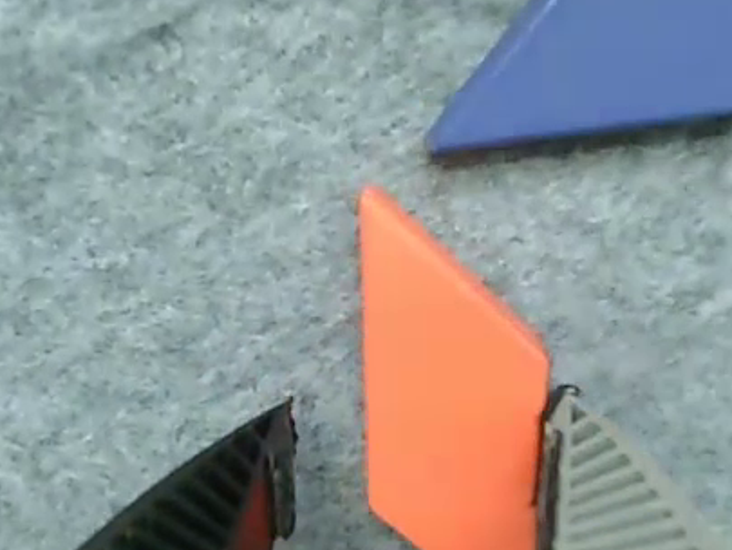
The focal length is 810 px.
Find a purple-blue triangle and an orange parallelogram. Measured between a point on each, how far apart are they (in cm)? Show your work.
Purple-blue triangle: at (678, 15), depth ≈ 9.5 cm
Orange parallelogram: at (454, 368), depth ≈ 11.2 cm
Offset across the image ≈ 4.8 cm
Depth offset = 11.2 − 9.5 = 1.7 cm
Straight-line distance = √(offset across the image² + depth offset²) = √(4.8² + 1.7²) = 5.1 cm
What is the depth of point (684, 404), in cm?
12.4
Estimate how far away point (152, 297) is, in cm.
12.0
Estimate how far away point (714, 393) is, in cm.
12.3
